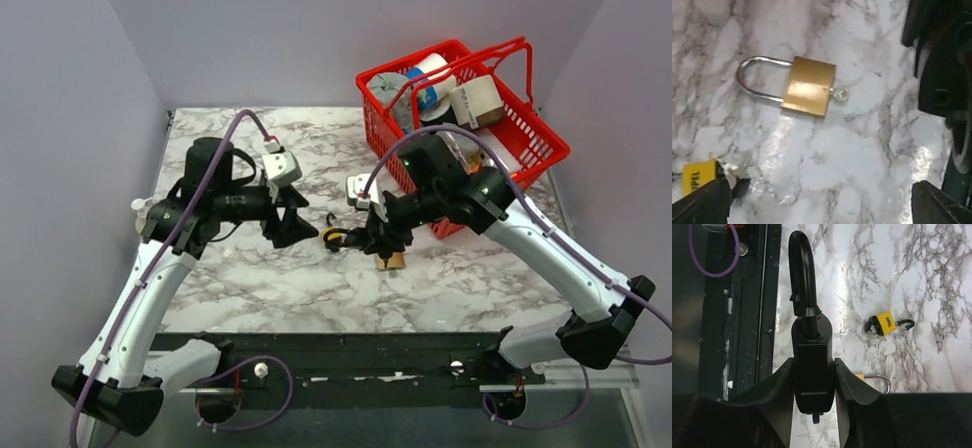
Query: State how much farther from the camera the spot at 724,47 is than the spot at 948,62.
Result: approximately 33.4 cm
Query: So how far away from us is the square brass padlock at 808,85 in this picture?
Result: approximately 48.4 cm
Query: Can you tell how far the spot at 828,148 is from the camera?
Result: approximately 47.3 cm
